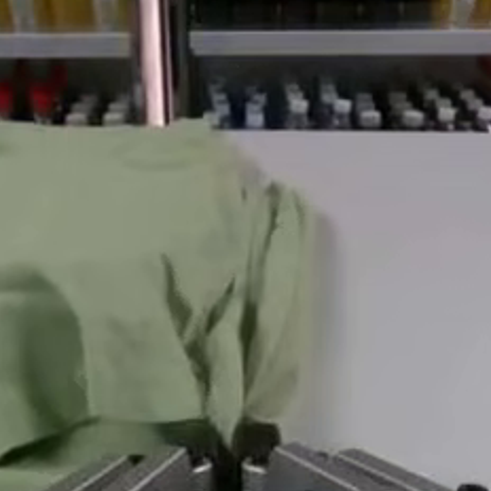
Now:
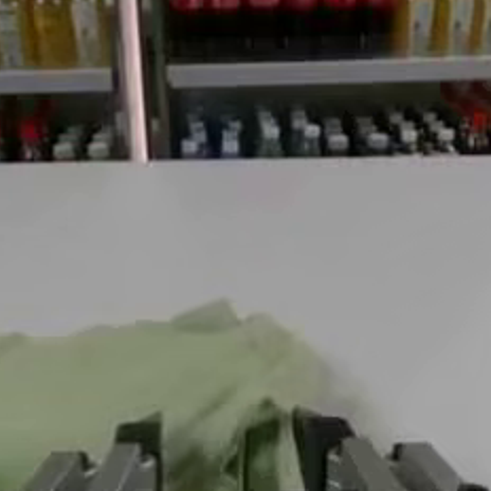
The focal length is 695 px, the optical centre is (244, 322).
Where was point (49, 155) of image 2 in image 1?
[61, 124]
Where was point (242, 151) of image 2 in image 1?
[267, 124]
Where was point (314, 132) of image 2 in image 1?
[344, 107]
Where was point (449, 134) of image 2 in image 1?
[489, 112]
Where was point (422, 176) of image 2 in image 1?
out of view
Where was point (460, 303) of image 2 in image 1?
out of view
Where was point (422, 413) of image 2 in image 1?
out of view
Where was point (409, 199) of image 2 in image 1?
out of view
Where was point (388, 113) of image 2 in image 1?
[423, 89]
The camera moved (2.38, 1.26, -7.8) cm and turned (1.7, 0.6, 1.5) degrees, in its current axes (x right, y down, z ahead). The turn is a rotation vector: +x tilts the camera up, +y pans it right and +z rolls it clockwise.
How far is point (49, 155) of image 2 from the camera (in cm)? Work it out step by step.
In image 1: (61, 124)
Lens distortion: small
Corrected for the turn = (61, 124) rotated by (-1.7, -0.6, -1.5) degrees = (50, 150)
Disparity in y = 150 - 155 = -5 px, too small to triangulate
Depth: about 139.9 cm
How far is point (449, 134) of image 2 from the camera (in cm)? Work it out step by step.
In image 1: (489, 112)
Lens distortion: small
Corrected for the turn = (489, 112) rotated by (-1.7, -0.6, -1.5) degrees = (474, 129)
Disparity in x = 474 - 449 = 25 px
Pixels from centre = 474 - 244 = 230 px
Depth = (focal length * move right - pixels from centre * move ahead) / disparity = (695 * 2.38 - 230 * (-7.8)) / 25 = (1654.1 - (-1794)) / 25 = 3448.1 / 25 = 137.9 cm
